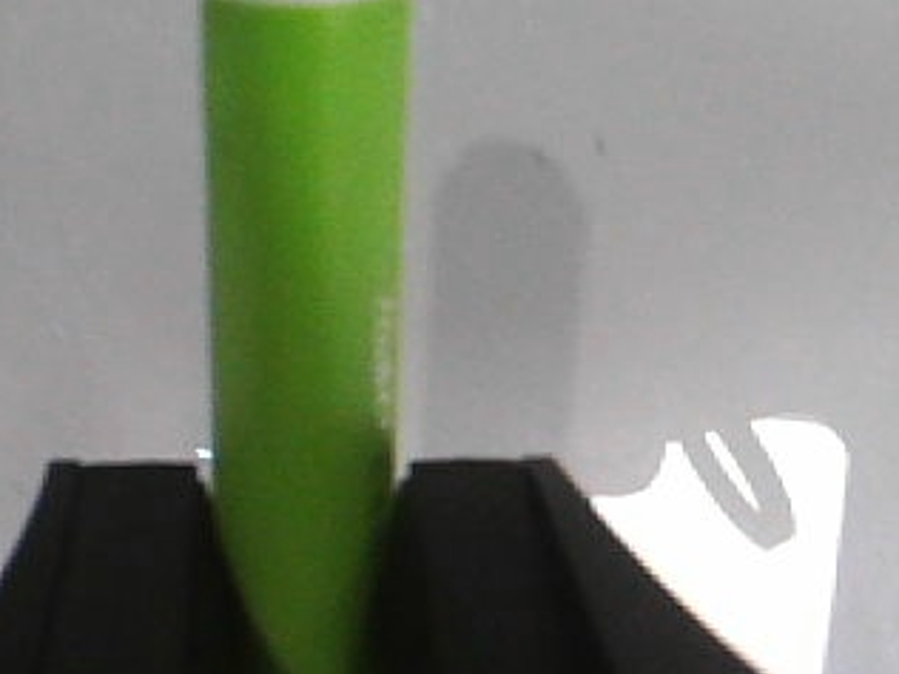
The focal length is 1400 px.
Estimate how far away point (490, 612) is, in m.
0.09
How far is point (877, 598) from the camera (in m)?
0.15
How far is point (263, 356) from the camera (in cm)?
9.9
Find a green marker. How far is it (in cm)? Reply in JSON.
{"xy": [305, 9], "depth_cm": 9.0}
